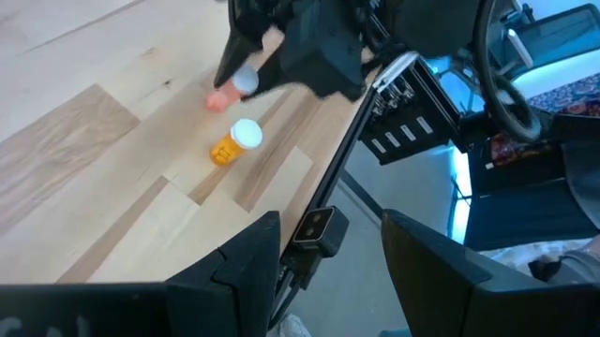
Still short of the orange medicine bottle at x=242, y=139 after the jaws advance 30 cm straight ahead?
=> nope
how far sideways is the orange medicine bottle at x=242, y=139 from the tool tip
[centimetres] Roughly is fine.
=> 6 cm left
